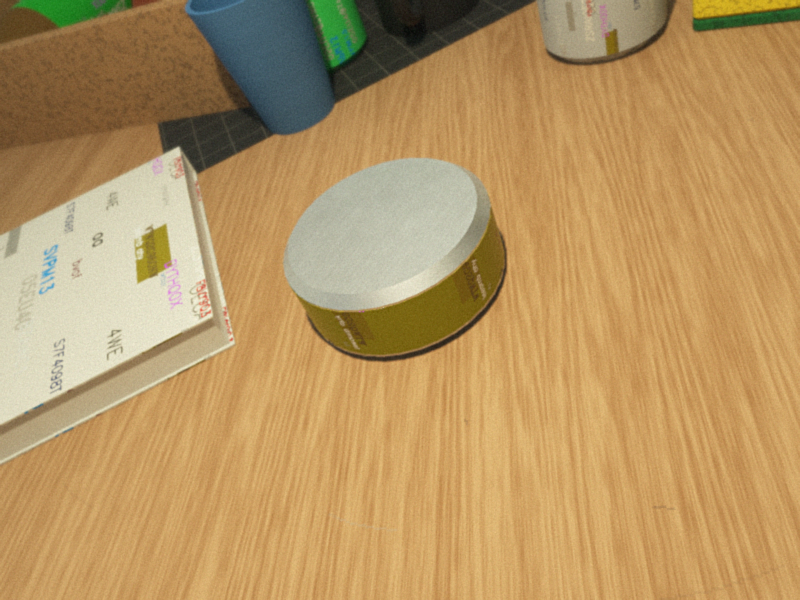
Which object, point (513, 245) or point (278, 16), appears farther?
point (278, 16)

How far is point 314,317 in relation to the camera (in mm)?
245

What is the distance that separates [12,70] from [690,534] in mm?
525

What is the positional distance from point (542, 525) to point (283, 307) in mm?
151

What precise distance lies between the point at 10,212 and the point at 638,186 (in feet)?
1.366

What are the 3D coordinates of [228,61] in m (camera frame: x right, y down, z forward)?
(-0.096, -0.134, 0.360)

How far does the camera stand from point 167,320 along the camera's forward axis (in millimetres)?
273

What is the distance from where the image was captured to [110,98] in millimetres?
468

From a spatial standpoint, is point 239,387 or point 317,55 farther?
point 317,55

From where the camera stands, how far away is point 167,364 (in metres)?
0.274

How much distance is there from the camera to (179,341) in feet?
0.883

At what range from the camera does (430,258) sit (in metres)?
0.223

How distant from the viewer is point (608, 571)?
0.170 metres

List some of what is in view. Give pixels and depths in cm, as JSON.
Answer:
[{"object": "can", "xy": [396, 256], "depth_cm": 22.9}]

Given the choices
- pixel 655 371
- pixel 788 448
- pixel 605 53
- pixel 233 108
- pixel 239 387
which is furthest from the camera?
pixel 233 108

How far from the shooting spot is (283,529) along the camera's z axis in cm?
21.0

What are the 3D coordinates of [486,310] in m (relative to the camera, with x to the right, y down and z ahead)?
(0.033, 0.004, 0.246)

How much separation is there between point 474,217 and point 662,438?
0.316ft
